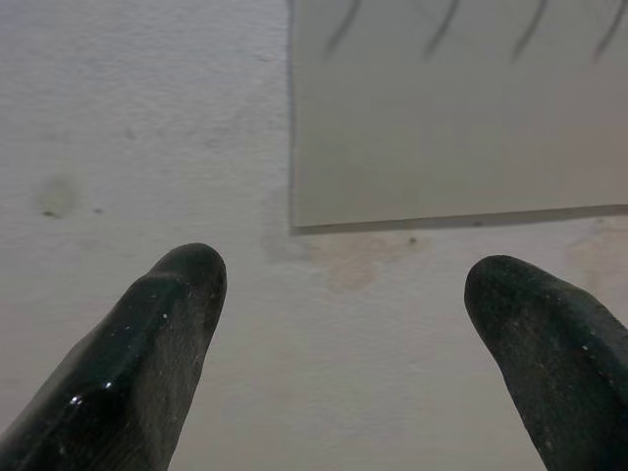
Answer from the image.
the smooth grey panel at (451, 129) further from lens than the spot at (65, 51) Yes
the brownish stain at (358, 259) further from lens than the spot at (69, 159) Yes
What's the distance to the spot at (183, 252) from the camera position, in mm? Looks like 93 millimeters.
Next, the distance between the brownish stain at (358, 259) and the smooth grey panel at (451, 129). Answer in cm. I get 11 centimeters.
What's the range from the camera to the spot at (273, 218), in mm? Depth: 263 millimeters.
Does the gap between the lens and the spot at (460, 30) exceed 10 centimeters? Yes
